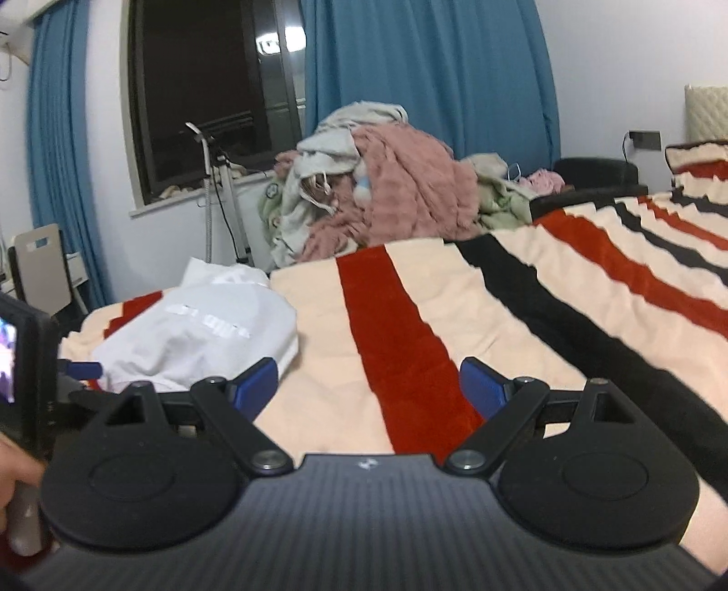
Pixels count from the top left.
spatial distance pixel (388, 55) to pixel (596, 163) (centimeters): 116
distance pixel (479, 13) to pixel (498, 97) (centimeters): 53
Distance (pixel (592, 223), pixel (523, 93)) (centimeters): 147
